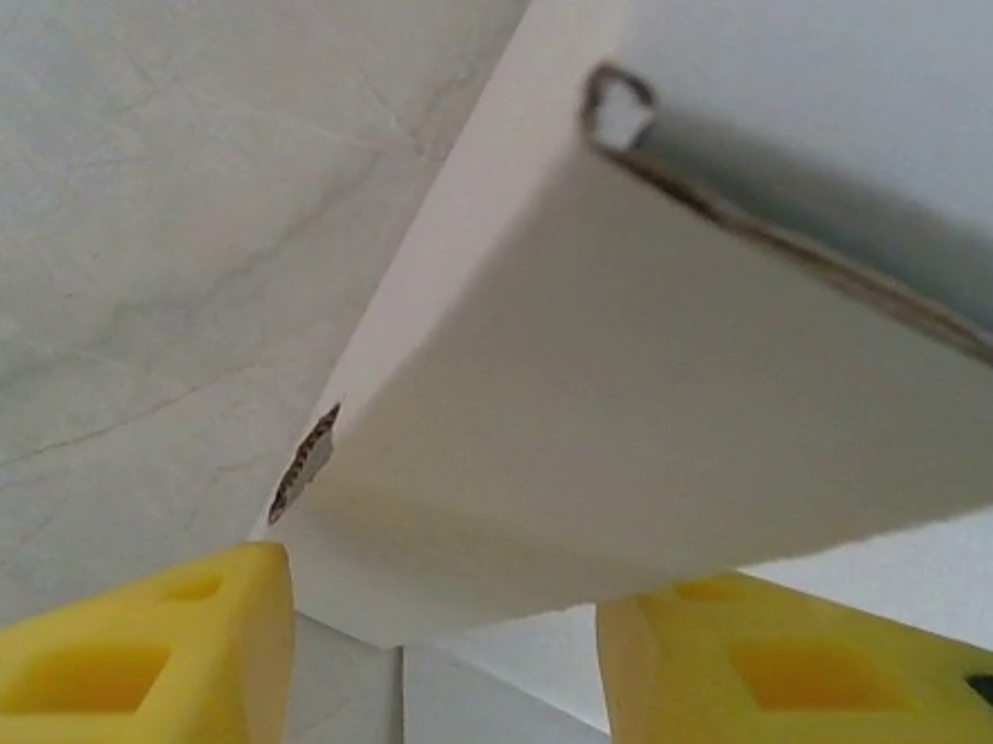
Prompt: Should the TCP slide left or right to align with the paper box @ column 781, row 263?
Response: right

